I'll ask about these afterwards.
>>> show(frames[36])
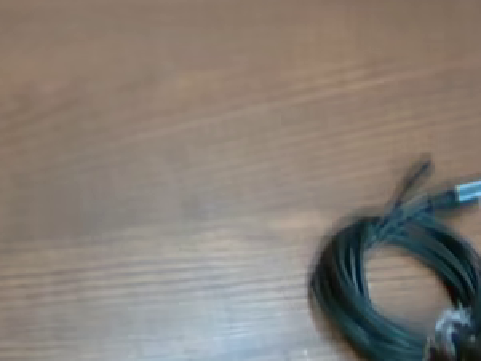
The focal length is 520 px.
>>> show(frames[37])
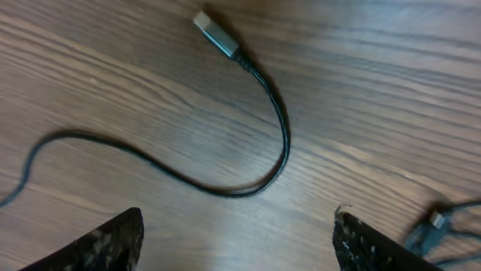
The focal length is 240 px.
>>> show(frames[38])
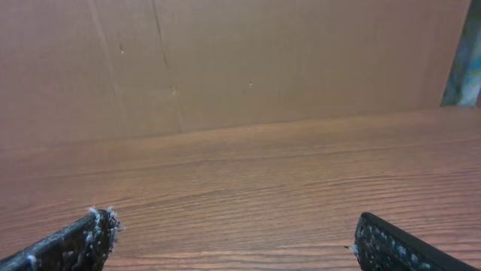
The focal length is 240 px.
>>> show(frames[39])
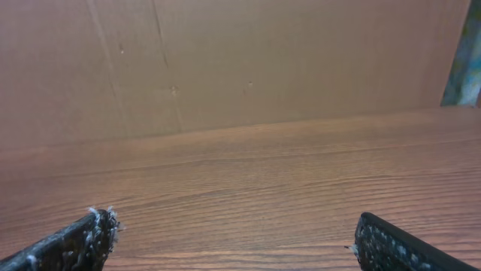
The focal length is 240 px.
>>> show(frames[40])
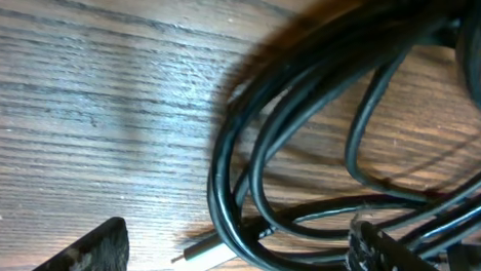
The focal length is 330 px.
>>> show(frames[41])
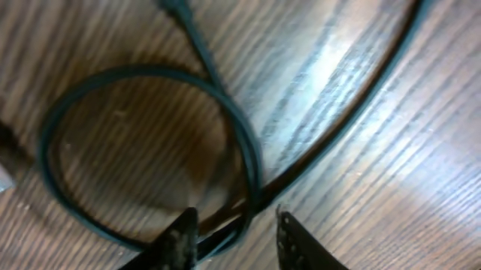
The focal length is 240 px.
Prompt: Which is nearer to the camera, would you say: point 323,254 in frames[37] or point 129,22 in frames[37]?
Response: point 129,22 in frames[37]

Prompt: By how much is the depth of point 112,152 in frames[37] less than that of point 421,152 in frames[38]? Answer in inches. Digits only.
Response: 9.2

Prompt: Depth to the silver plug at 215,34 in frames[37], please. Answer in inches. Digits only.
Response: 5.5

